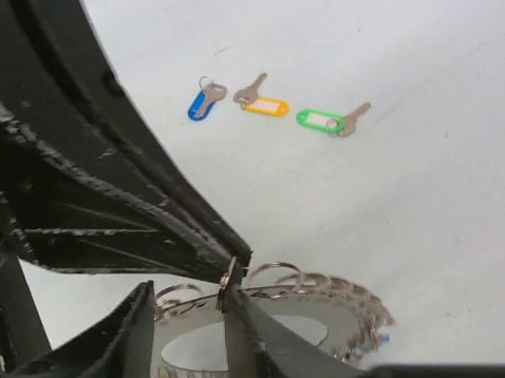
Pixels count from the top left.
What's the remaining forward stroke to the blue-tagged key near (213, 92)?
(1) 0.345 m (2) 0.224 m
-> 1
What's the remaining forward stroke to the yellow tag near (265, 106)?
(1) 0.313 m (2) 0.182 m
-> 1
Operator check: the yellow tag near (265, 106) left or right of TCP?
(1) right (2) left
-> 1
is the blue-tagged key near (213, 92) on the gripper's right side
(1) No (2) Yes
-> 2
